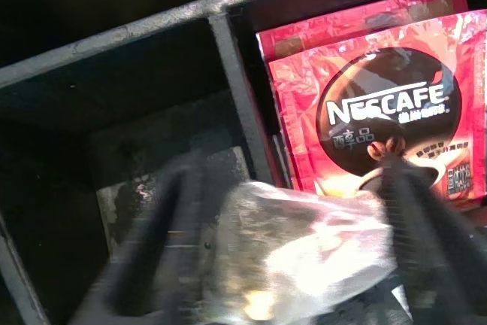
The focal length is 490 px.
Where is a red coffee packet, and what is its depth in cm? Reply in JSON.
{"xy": [380, 92], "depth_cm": 15.1}
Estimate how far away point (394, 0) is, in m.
0.146
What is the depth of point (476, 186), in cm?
17.2
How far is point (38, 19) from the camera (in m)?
0.161
